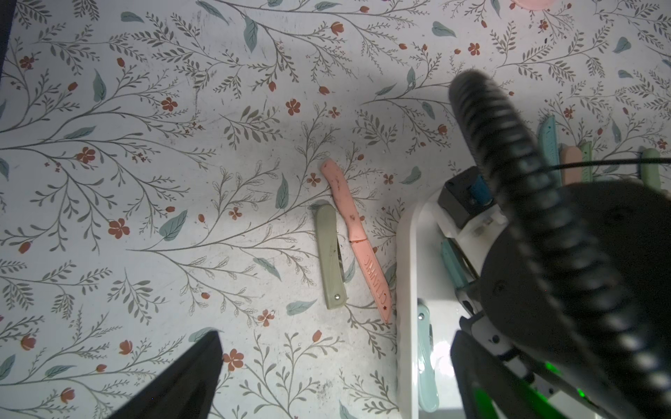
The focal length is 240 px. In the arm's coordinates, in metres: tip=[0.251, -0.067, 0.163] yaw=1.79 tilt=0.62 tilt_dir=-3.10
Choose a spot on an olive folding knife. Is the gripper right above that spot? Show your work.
Olive folding knife: pixel (330, 257)
Going straight down, the gripper lands at: (316, 282)
Offset right in the image ≈ 0.013 m
Offset up in the image ≈ 0.025 m
Image right, in the arm's axes = (cos(yaw), sin(yaw)) = (cos(1.79), sin(1.79)) = (-0.217, 0.976)
Image up, in the arm's axes = (-sin(yaw), cos(yaw)) = (-0.976, -0.217)
Move = offset right * image right + offset up * image up = 0.013 * (-0.217, 0.976) + 0.025 * (-0.976, -0.217) = (-0.027, 0.007) m
Target = tip + move = (0.251, -0.067) + (-0.027, 0.007) = (0.224, -0.060) m
Distance to move = sqrt((-0.027)^2 + 0.007^2) = 0.028 m
Lined up (within 0.02 m)? 0.028 >= 0.02, so no
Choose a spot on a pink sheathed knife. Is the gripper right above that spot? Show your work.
Pink sheathed knife: pixel (358, 239)
Going straight down, the gripper lands at: (316, 282)
Offset right in the image ≈ 0.043 m
Offset up in the image ≈ 0.042 m
Image right, in the arm's axes = (cos(yaw), sin(yaw)) = (cos(1.79), sin(1.79)) = (-0.217, 0.976)
Image up, in the arm's axes = (-sin(yaw), cos(yaw)) = (-0.976, -0.217)
Move = offset right * image right + offset up * image up = 0.043 * (-0.217, 0.976) + 0.042 * (-0.976, -0.217) = (-0.050, 0.033) m
Target = tip + move = (0.251, -0.067) + (-0.050, 0.033) = (0.201, -0.034) m
Distance to move = sqrt((-0.050)^2 + 0.033^2) = 0.060 m
Lined up (within 0.02 m)? 0.060 >= 0.02, so no
